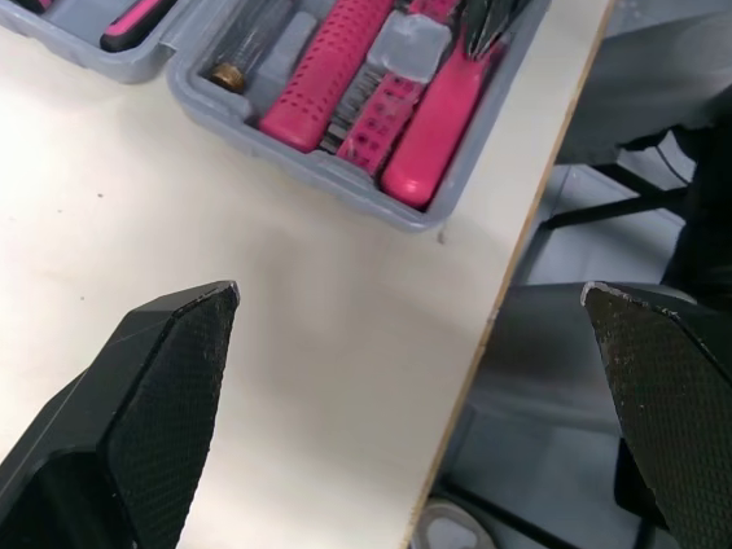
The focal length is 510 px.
Operator: How far does the spot at (566, 396) lie from the point of view of this shot in mm?
Robot: 305 mm.
Operator: What's the camera depth reading for the spot at (202, 387) in mm?
Robot: 83 mm.
Operator: How far does the spot at (671, 96) lie from the point of view of this shot in mm?
Robot: 373 mm.
Operator: The spot at (149, 152) and the spot at (661, 431): which is further from the camera?
Robot: The spot at (149, 152).
